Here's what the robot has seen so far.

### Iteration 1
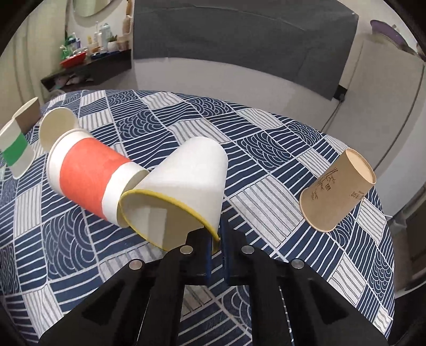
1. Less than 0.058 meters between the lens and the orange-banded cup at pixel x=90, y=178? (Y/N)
N

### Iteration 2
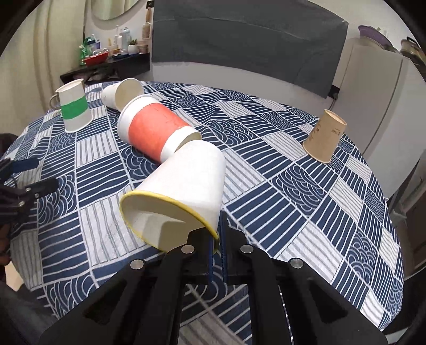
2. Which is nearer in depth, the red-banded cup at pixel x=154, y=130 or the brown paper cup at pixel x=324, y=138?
the red-banded cup
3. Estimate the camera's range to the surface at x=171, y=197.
0.081 meters
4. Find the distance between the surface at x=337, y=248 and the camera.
0.143 meters

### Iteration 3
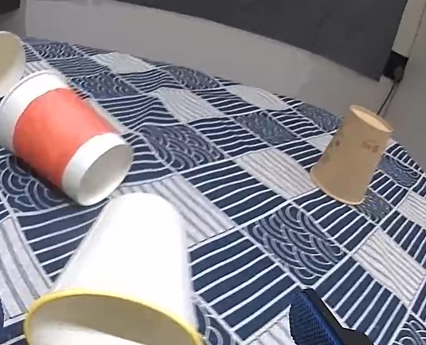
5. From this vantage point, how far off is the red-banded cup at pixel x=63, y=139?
0.224 meters
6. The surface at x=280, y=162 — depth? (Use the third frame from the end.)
0.228 meters
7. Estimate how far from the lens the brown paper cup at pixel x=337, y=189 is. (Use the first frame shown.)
0.130 meters
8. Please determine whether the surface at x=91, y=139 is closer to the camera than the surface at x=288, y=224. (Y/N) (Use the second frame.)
N
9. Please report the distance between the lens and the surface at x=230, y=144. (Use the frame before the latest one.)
0.249 meters
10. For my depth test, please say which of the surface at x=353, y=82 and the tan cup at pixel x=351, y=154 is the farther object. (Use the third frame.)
the surface at x=353, y=82
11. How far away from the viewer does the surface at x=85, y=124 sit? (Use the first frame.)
0.232 meters
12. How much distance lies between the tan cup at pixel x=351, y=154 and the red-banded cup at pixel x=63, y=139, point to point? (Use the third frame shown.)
0.269 meters
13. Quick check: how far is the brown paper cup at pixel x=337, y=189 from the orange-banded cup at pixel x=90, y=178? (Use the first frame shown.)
0.218 meters
